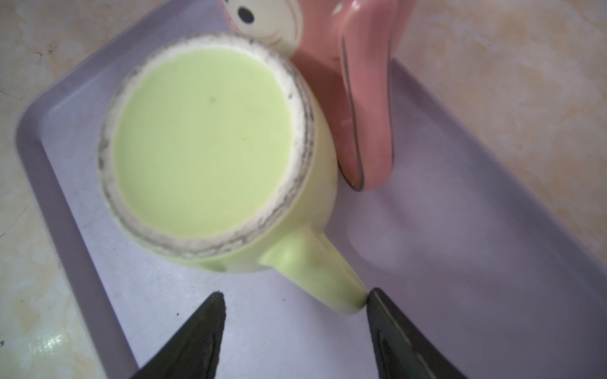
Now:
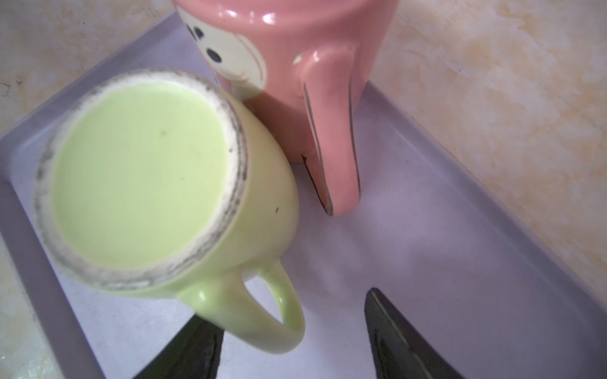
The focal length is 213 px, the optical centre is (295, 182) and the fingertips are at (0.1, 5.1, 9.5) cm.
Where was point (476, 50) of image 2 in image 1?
[510, 24]
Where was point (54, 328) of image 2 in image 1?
[76, 277]
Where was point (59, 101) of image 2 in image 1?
[85, 68]
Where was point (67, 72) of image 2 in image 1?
[93, 41]
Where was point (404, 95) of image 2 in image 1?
[427, 70]
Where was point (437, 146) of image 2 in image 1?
[459, 123]
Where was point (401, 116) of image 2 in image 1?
[424, 92]
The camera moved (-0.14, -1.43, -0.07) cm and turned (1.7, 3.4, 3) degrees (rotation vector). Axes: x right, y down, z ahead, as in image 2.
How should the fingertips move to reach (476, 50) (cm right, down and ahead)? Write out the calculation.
Match in image 1: (510, 24)
Lens distortion: small
Without the rotation = (510, 24) rotated by (-1.7, -3.4, -3) degrees = (474, 32)
Disparity in y = 32 - 50 = -18 px
Pixels from centre = 32 - 182 = -150 px
Depth = (focal length * move down - pixels from centre * move ahead) / disparity = (213 * (-1.43) - (-150) * (-0.07)) / (-18) = (-304.59 - 10.5) / (-18) = -315.09 / (-18) = 17.5 cm
Right of the camera ~ 14.9 cm
Down from the camera ~ -10.1 cm
Offset = (right, down, depth) - fingertips = (14.9, -10.1, 17.5) - (0.1, 5.1, 9.5) = (14.8, -15.2, 8.0) cm
If I closed now, would that point be between the fingertips? no
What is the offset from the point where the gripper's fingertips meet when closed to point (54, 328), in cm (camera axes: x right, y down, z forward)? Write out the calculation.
Match in image 1: (76, 277)
Lens distortion: small, but non-square pixels can throw off triangulation
Depth ~ 13.6 cm
Right of the camera ~ -15.5 cm
Down from the camera ~ 8.8 cm
Offset = (right, down, depth) - fingertips = (-15.5, 8.8, 13.6) - (0.1, 5.1, 9.5) = (-15.6, 3.7, 4.1) cm
If I closed now, would that point be between the fingertips? no
